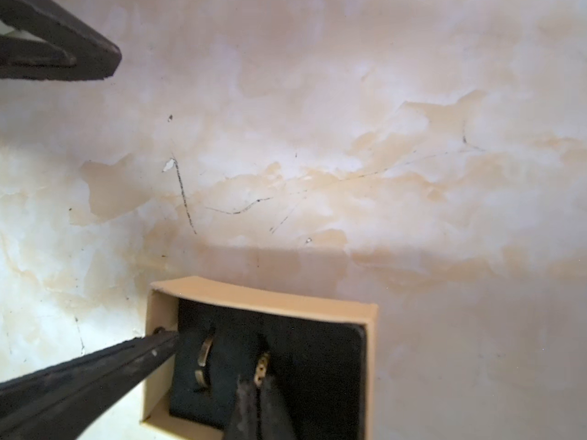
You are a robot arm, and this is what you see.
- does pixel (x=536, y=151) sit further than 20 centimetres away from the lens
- nope
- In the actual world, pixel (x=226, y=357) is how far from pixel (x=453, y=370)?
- 8.2 centimetres
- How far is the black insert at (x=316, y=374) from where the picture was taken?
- 9.7 centimetres
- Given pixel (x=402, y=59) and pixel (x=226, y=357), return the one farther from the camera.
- pixel (x=402, y=59)
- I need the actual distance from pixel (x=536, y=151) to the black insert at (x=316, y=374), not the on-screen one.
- 10.8 centimetres
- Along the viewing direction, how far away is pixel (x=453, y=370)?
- 11.8 centimetres
